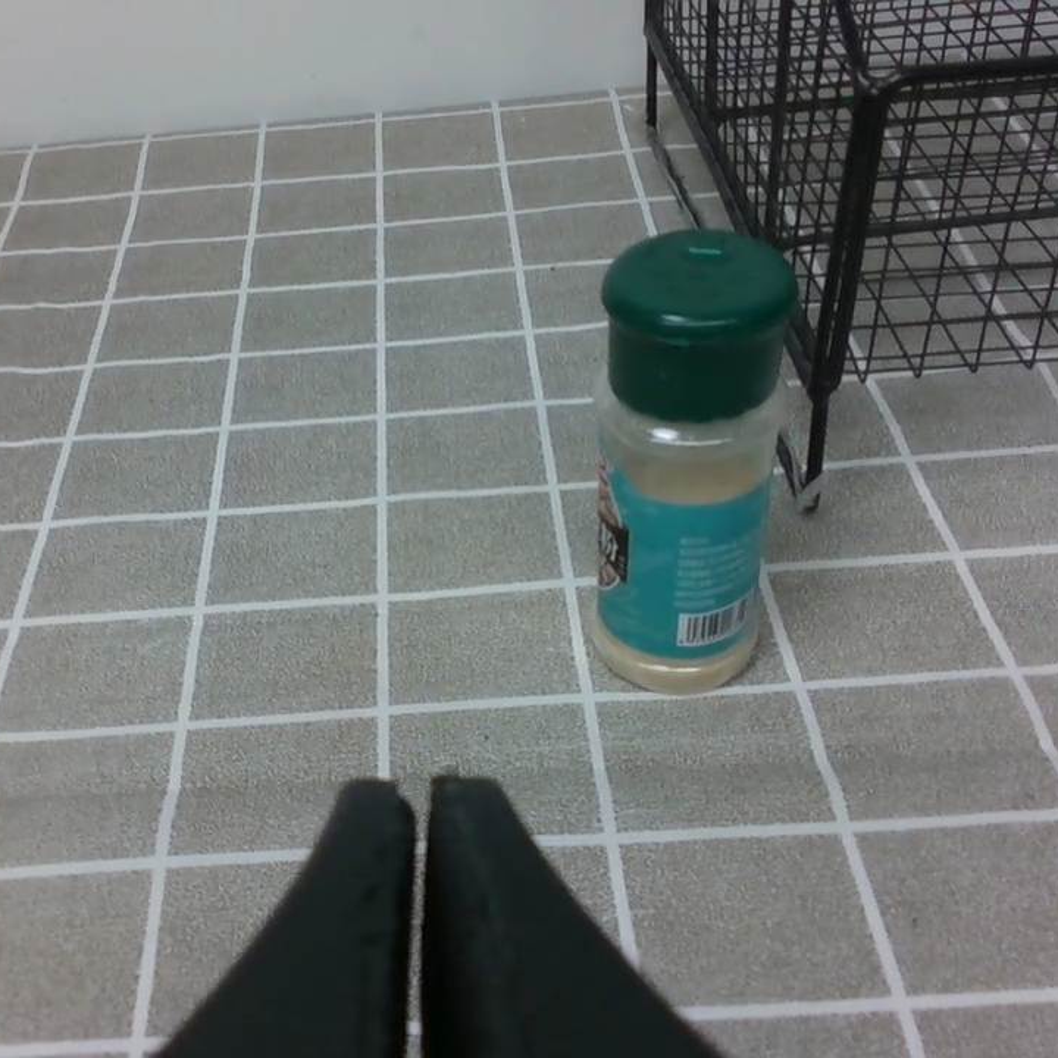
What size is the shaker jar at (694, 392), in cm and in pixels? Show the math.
True size ≈ 10.6 cm
Endpoints: (685, 693), (700, 229)
Size in the image = sqrt((700 - 685)^2 + (693 - 229)^2) = 464 px
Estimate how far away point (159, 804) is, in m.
0.298
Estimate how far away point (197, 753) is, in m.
0.308
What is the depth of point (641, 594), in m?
0.296
